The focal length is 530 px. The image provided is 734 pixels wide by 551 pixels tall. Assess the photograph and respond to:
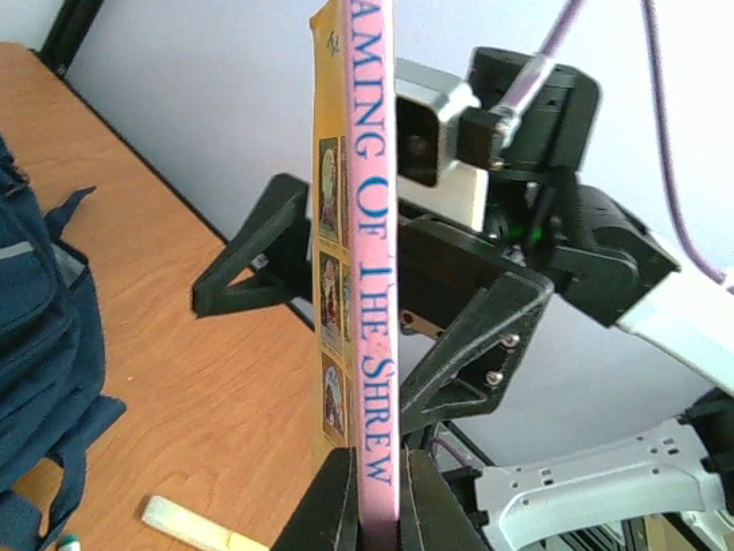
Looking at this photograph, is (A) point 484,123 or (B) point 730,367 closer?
(A) point 484,123

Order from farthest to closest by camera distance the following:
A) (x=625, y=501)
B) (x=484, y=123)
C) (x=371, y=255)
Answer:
(x=625, y=501), (x=484, y=123), (x=371, y=255)

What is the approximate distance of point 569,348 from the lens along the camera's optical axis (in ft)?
2.44

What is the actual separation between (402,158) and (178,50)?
65.1cm

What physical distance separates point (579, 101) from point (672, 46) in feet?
1.38

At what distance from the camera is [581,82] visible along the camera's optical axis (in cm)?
27.1

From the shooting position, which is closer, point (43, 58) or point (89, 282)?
point (89, 282)

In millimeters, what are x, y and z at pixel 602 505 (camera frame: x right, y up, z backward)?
(197, -192, -427)

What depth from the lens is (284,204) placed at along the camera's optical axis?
0.793ft

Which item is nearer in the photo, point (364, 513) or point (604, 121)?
point (364, 513)

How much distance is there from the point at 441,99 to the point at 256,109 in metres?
0.60

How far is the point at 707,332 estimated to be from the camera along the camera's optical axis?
1.086 ft

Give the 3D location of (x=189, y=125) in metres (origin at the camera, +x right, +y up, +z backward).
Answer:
(-0.262, 0.220, -0.786)

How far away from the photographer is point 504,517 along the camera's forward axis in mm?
444

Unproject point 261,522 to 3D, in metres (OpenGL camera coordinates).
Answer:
(-0.099, -0.233, -0.490)

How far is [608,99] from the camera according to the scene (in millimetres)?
624

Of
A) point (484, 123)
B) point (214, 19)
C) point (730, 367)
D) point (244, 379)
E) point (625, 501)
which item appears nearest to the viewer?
point (484, 123)

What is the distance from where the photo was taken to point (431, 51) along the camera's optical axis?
2.167 feet

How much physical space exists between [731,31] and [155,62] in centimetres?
73.0

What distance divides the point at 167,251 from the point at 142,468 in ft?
0.95

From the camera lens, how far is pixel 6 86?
65.1 centimetres

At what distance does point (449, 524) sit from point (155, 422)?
48.0 centimetres

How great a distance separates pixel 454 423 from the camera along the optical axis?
0.83 m
